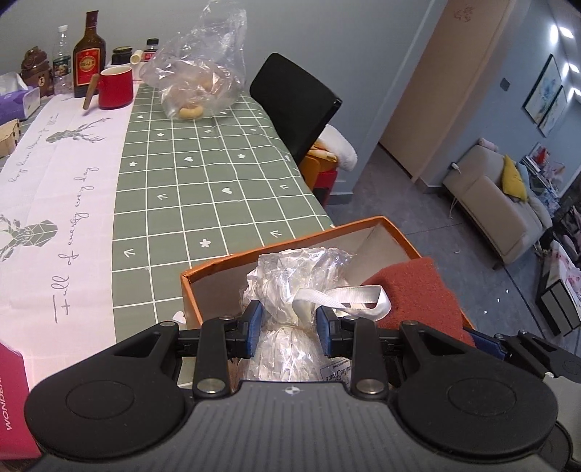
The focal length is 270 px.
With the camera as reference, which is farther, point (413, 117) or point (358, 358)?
point (413, 117)

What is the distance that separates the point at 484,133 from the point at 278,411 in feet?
9.16

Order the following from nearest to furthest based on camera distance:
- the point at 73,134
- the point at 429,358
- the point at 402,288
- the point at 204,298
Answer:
1. the point at 429,358
2. the point at 402,288
3. the point at 204,298
4. the point at 73,134

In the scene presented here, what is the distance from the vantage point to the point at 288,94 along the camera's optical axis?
60.4 cm

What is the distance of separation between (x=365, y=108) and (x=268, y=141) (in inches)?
36.79

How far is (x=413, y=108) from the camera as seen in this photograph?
217.5 centimetres

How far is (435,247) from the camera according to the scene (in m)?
1.82

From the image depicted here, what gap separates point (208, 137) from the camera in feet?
1.59

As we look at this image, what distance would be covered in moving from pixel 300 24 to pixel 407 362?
105.7cm

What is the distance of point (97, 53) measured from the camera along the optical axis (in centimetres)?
42.6

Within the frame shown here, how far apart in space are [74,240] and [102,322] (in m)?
0.13

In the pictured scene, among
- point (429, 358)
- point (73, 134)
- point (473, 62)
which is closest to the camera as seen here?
point (429, 358)

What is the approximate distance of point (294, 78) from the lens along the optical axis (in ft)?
1.98

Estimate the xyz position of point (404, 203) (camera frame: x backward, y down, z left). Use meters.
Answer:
(-2.080, -0.323, -0.922)

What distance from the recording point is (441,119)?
195.2 centimetres

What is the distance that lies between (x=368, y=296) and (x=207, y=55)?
719 mm

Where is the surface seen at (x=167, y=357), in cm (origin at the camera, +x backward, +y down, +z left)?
(-7.4, 3.6, 3.9)

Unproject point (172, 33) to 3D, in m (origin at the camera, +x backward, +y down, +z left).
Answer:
(-0.593, -0.649, 0.370)

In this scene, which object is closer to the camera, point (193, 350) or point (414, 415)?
point (414, 415)

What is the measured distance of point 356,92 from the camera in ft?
3.64

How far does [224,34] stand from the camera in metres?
0.59

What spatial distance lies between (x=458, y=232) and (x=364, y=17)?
1936 mm
